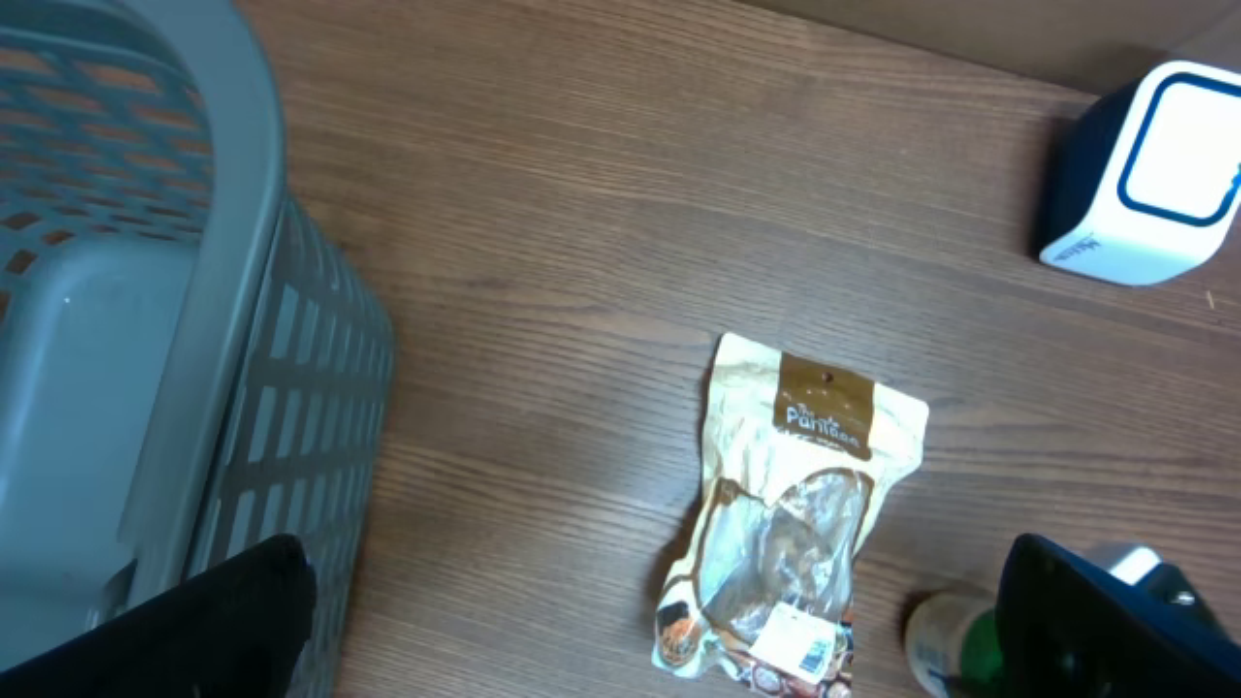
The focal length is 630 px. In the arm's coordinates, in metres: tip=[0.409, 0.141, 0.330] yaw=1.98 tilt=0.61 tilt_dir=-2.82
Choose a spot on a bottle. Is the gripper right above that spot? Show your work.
Bottle: at (953, 640)
Where the gripper would land: (591, 473)
Offset right in the picture ≈ 0.210 m
Offset up in the picture ≈ -0.092 m
Picture right, in the arm's axes = (cos(yaw), sin(yaw)) = (cos(1.98), sin(1.98)) = (-0.398, 0.917)
Picture up, in the arm's axes = (-sin(yaw), cos(yaw)) = (-0.917, -0.398)
Move = offset right × picture right + offset up × picture up = 0.210 × (-0.398, 0.917) + (-0.092) × (-0.917, -0.398) = (0.001, 0.229) m
New position = tip + move = (0.409, 0.141) + (0.001, 0.229) = (0.410, 0.370) m
Length of the move = √(0.001² + 0.229²) = 0.229 m
Lined up (within 0.02 m)? 0.229 ≥ 0.02, so no
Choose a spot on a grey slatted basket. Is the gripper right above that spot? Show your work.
Grey slatted basket: at (134, 349)
Where the gripper would land: (591, 473)
Offset right in the picture ≈ -0.299 m
Offset up in the picture ≈ 0.076 m
Picture right, in the arm's axes = (cos(yaw), sin(yaw)) = (cos(1.98), sin(1.98)) = (-0.398, 0.917)
Picture up, in the arm's axes = (-sin(yaw), cos(yaw)) = (-0.917, -0.398)
Move = offset right × picture right + offset up × picture up = -0.299 × (-0.398, 0.917) + 0.076 × (-0.917, -0.398) = (0.049, -0.304) m
New position = tip + move = (0.409, 0.141) + (0.049, -0.304) = (0.458, -0.163) m
Length of the move = √(0.049² + (-0.304)²) = 0.308 m
Lined up (within 0.02 m)? 0.308 ≥ 0.02, so no
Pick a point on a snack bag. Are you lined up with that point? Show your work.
Snack bag: at (795, 514)
Where the gripper would land: (591, 473)
Offset right in the picture ≈ 0.134 m
Offset up in the picture ≈ -0.025 m
Picture right, in the arm's axes = (cos(yaw), sin(yaw)) = (cos(1.98), sin(1.98)) = (-0.398, 0.917)
Picture up, in the arm's axes = (-sin(yaw), cos(yaw)) = (-0.917, -0.398)
Move = offset right × picture right + offset up × picture up = 0.134 × (-0.398, 0.917) + (-0.025) × (-0.917, -0.398) = (-0.030, 0.133) m
New position = tip + move = (0.409, 0.141) + (-0.030, 0.133) = (0.379, 0.274) m
Length of the move = √((-0.030)² + 0.133²) = 0.136 m
Lined up (within 0.02 m)? 0.136 ≥ 0.02, so no
